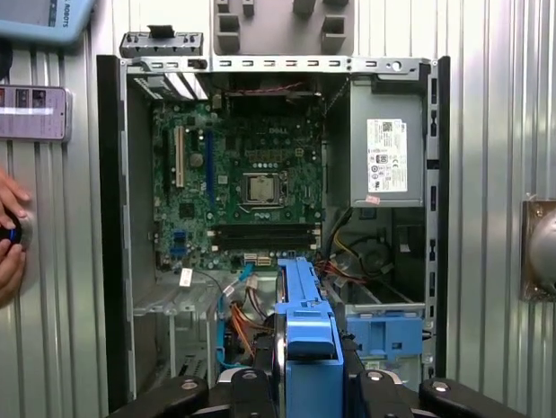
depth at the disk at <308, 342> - 12.5 centimeters
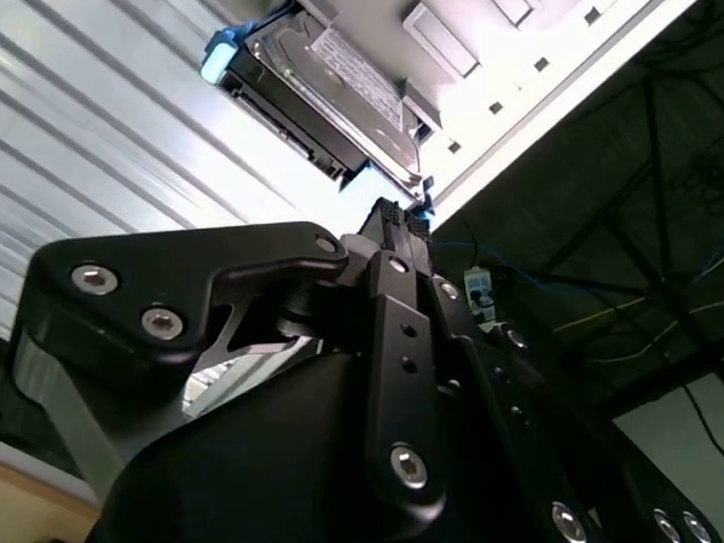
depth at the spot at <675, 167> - 118.9 centimeters
